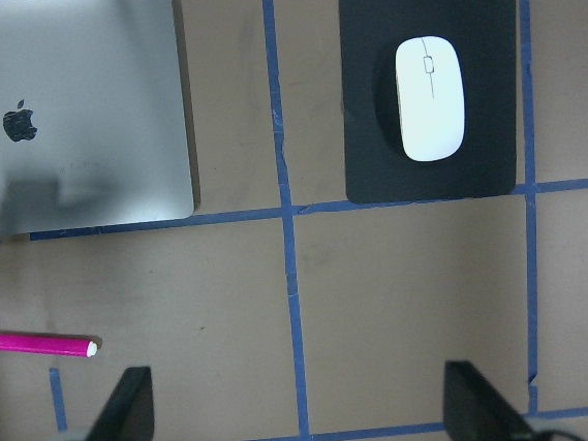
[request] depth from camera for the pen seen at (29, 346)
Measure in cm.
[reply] 47.0
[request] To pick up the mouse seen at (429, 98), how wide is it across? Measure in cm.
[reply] 5.9
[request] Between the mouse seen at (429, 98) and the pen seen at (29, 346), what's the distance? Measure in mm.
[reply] 444
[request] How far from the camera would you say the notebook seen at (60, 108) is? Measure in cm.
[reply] 44.4
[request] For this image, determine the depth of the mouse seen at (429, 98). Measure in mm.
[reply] 427
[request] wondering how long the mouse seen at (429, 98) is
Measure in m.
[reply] 0.111
